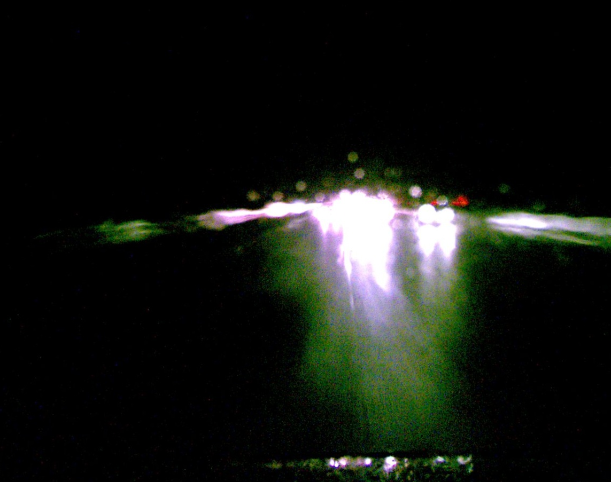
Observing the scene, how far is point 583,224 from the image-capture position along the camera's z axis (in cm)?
1801

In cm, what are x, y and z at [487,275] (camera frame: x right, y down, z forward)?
(396, 74, 1049)

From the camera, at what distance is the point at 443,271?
11.1 m

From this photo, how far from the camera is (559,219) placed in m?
20.1

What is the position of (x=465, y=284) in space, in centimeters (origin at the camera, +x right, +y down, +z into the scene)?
(312, 85, 943)

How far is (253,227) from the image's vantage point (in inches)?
1282

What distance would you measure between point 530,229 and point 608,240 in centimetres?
694

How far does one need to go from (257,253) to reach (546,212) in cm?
1396

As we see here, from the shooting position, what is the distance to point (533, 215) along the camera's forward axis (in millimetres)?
22945

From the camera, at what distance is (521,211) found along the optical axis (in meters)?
25.2

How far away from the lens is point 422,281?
10048mm

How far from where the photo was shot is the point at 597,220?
1718cm

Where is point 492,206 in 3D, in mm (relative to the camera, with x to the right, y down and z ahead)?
(11959, -2209, 30589)

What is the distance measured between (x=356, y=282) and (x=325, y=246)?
838 cm

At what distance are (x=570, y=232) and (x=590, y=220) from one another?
1447 mm

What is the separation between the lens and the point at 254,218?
38083 mm
